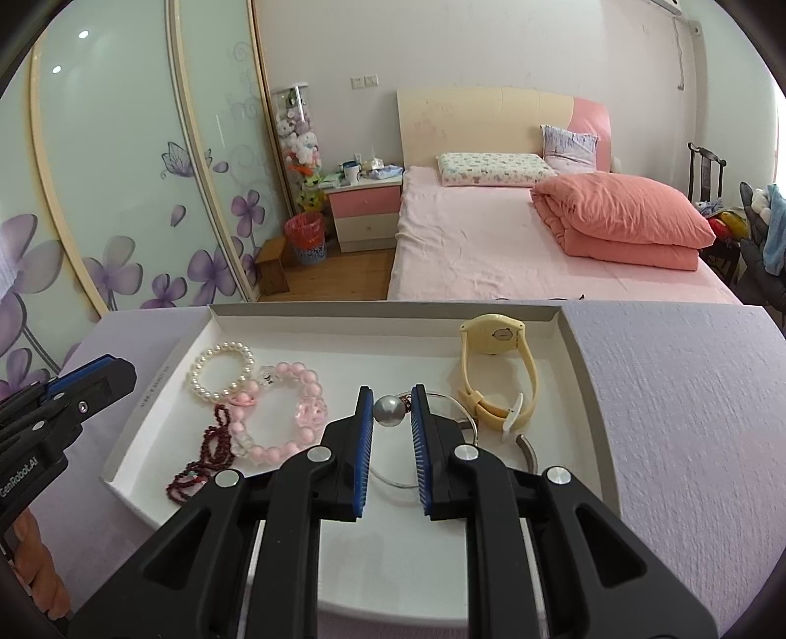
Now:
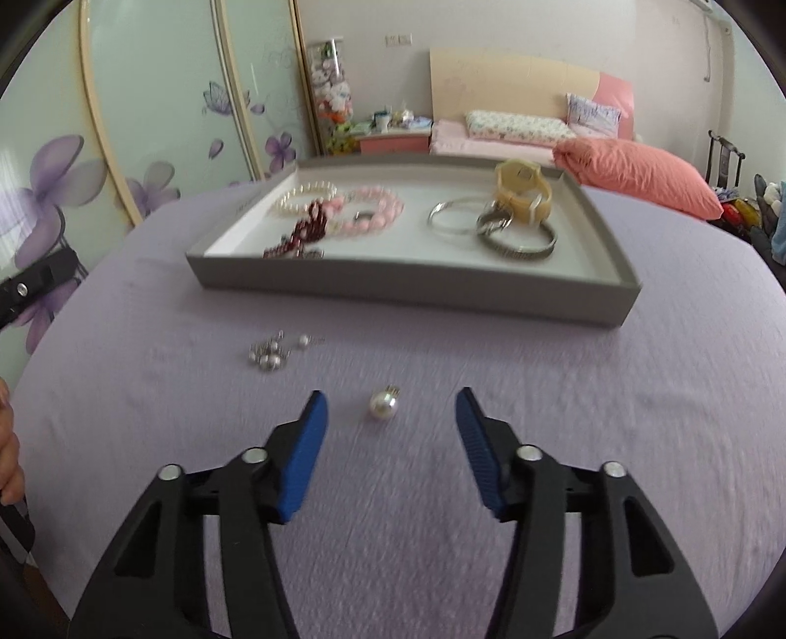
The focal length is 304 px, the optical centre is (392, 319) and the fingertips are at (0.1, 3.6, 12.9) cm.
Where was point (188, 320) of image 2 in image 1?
[122, 536]
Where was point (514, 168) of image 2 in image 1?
[486, 330]
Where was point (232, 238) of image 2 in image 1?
[137, 452]
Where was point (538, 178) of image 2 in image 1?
[521, 340]
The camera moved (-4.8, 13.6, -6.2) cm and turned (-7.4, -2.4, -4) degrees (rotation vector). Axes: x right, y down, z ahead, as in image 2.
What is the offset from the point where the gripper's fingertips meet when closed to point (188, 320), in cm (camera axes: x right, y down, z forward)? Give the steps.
In image 1: (122, 536)
Lens distortion: too large to triangulate
Depth ≈ 19.8 cm
Right of the camera ≈ -15.9 cm
Down from the camera ≈ 0.1 cm
From the fingertips = (right, down, depth) − fingertips = (-15.9, 0.1, 19.8) − (0.1, 3.6, 12.9) = (-16.0, -3.5, 6.9) cm
Between the fingers? no
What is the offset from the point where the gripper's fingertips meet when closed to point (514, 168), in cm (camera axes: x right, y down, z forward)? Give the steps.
In image 1: (486, 330)
Lens distortion: too large to triangulate
Depth ≈ 26.1 cm
Right of the camera ≈ 12.3 cm
Down from the camera ≈ -15.2 cm
From the fingertips = (right, down, depth) − fingertips = (12.3, -15.2, 26.1) − (0.1, 3.6, 12.9) = (12.2, -18.8, 13.2) cm
Between the fingers? no
